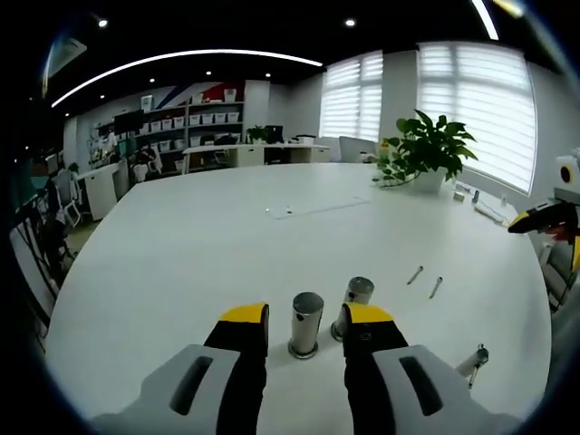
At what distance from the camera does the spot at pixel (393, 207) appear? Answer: About 48.2 centimeters from the camera.
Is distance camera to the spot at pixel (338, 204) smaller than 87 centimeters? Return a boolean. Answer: True
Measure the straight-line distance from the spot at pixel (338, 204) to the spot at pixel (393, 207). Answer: 15.9 centimeters or so.
